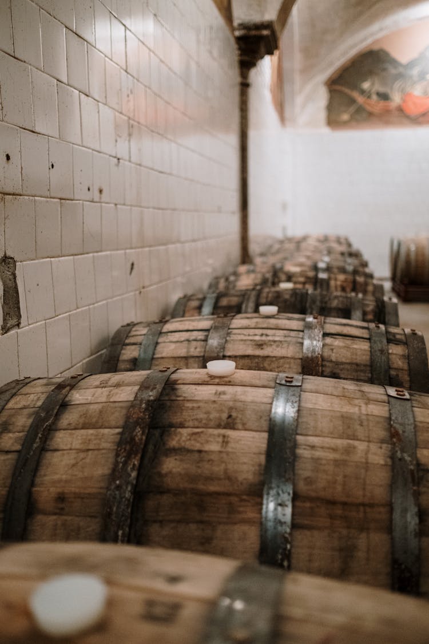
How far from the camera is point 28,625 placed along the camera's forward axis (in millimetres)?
787

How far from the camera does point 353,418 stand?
1641mm

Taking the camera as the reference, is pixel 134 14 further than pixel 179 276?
No

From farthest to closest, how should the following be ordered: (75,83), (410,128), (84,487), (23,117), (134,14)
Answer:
(410,128)
(134,14)
(75,83)
(23,117)
(84,487)

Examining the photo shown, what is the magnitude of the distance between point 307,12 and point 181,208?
26.6 feet

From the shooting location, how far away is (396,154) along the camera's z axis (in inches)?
531

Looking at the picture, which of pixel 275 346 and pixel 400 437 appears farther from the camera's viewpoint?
pixel 275 346

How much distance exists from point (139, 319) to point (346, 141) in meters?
11.7

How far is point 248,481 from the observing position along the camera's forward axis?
147 cm

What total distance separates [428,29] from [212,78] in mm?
9857

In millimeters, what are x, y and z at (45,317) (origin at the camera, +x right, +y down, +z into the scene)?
(-727, -17, 2420)

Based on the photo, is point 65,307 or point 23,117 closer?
point 23,117

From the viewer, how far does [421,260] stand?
954cm

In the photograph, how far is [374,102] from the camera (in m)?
13.5

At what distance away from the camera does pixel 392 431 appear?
5.24ft

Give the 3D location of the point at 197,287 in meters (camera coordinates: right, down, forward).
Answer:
(-0.15, -0.31, 5.06)

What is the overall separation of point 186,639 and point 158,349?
2.01 metres

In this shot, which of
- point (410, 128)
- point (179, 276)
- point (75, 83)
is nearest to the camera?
point (75, 83)

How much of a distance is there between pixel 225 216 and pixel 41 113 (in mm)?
4115

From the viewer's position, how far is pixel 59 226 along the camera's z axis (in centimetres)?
252

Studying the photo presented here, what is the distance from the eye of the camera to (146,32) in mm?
3463

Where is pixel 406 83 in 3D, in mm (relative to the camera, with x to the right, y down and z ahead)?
(4546, -5620, 13281)

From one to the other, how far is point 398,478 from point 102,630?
3.07 feet
